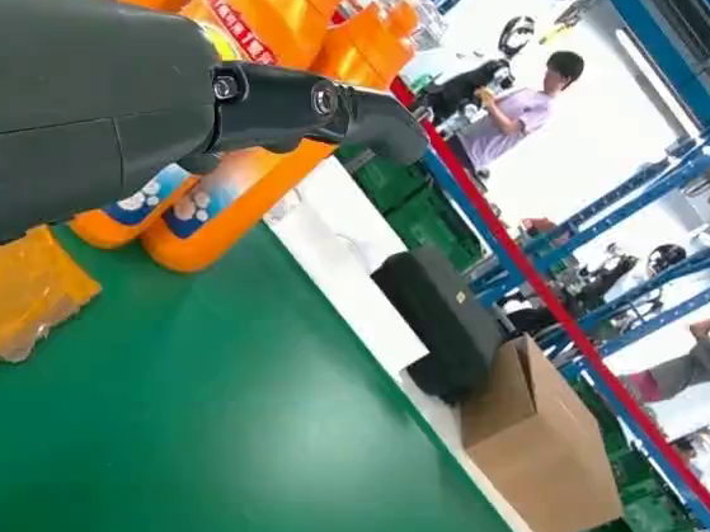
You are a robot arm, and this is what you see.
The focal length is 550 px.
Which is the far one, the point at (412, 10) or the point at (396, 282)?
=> The point at (396, 282) is deeper.
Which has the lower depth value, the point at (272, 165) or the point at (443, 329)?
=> Should be the point at (272, 165).
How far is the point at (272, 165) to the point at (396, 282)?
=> 0.395 m
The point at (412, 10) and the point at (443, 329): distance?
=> 0.459 m or so.
